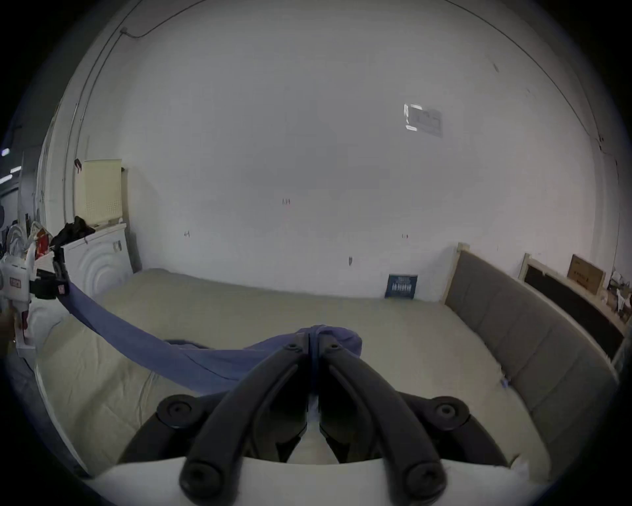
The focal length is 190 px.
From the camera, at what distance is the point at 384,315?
782mm

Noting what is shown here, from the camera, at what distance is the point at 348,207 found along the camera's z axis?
869 millimetres

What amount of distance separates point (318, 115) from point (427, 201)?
27.08 inches

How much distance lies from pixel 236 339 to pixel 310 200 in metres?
0.68

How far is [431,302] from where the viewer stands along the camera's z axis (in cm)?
88.5

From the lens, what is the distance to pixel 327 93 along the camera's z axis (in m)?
0.70

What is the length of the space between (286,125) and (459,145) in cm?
92.5

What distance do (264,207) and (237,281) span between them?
45.6 centimetres

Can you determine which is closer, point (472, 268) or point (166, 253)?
point (472, 268)

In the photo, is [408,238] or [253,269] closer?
[408,238]

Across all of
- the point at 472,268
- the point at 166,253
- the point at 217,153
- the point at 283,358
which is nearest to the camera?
the point at 283,358

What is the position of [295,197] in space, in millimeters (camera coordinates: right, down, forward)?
(-101, -268, 871)

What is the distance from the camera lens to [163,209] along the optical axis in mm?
933

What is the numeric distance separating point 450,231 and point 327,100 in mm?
939

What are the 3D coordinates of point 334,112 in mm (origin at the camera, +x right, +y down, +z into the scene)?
(88, -677, 733)

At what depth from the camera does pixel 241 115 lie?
754 millimetres

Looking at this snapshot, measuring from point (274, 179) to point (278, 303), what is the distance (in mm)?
600

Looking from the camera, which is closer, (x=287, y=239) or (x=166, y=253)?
(x=287, y=239)

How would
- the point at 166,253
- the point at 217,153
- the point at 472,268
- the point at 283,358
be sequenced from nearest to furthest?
1. the point at 283,358
2. the point at 472,268
3. the point at 217,153
4. the point at 166,253

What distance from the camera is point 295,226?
35.90 inches

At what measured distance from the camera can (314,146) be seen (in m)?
0.79

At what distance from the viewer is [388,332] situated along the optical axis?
0.67 metres

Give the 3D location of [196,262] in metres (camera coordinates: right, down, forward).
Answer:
(-0.748, 0.057, 1.016)
